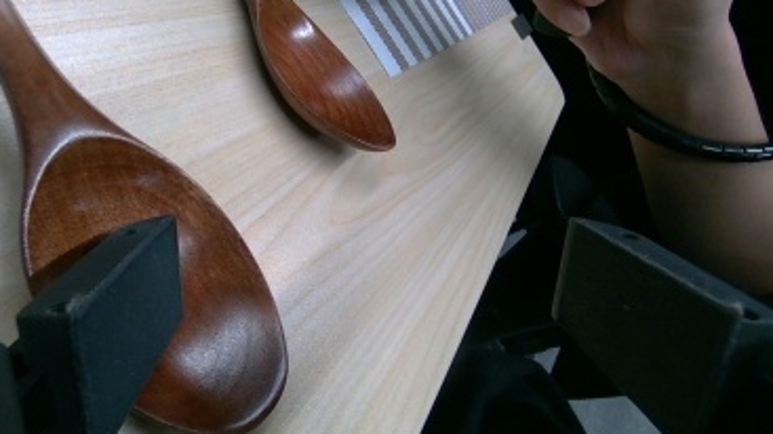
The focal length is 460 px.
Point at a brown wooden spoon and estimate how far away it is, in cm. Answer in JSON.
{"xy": [104, 184], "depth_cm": 8.6}
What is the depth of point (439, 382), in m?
0.15
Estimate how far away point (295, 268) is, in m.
0.13
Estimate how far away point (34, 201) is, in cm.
7.9
